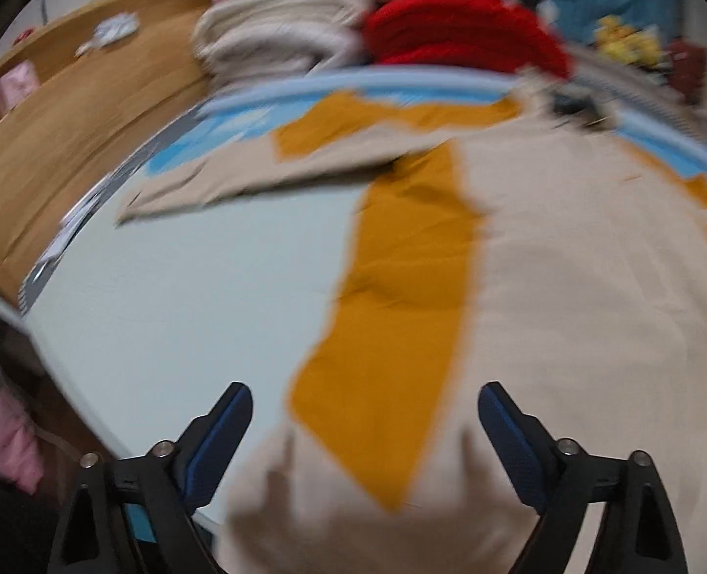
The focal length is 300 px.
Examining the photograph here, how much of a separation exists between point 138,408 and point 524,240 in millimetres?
325

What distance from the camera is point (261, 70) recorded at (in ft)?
2.33

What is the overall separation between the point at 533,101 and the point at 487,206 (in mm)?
328

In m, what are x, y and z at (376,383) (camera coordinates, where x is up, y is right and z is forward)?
(-0.054, 0.013, 0.159)

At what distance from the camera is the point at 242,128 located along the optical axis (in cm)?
53.3

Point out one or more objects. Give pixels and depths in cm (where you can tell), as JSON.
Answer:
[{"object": "stacked bedding", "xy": [280, 33]}, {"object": "bed", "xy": [182, 312], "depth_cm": 22.7}, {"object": "coat", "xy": [563, 312], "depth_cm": 16.5}]

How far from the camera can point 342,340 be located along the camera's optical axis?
0.599 feet

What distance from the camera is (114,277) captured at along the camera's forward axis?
0.893 ft

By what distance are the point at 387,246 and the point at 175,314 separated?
188 millimetres

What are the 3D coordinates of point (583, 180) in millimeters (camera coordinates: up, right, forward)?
(129, 266, 256)

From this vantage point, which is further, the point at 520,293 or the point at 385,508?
the point at 520,293

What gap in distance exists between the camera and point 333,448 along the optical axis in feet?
0.47

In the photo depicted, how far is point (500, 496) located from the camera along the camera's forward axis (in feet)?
0.36

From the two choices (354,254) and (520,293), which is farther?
(354,254)

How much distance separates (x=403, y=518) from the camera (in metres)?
0.11

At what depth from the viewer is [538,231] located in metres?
0.21

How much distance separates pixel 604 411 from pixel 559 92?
588 mm

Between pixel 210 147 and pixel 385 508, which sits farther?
pixel 210 147
